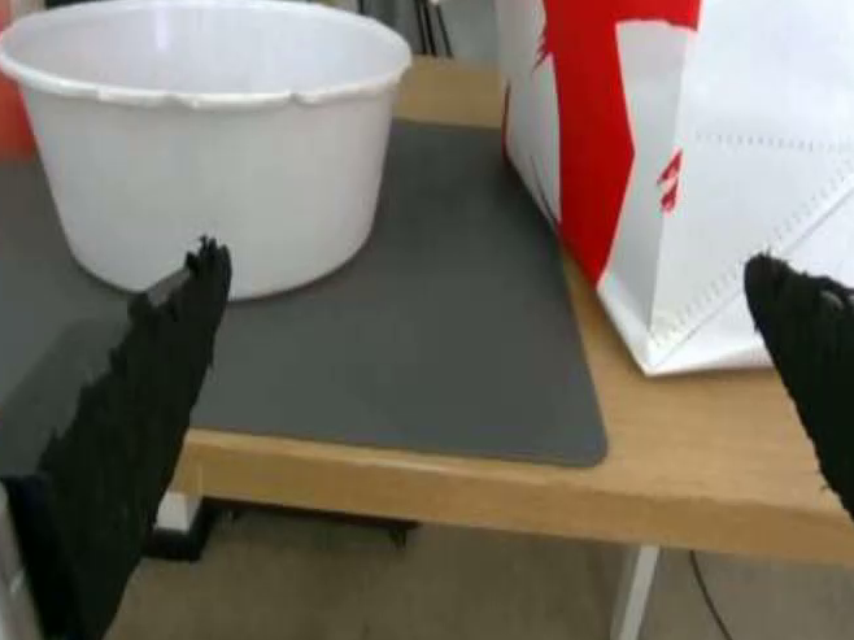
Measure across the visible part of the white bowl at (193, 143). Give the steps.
True span ≈ 18.1 cm
Edge pixels: (34, 132), (383, 158)
Span in pixels = √((383 - 34)² + (158 - 132)²) = 350 px
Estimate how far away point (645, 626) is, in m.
1.188
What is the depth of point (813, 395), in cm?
10.3
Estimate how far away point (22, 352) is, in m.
0.296
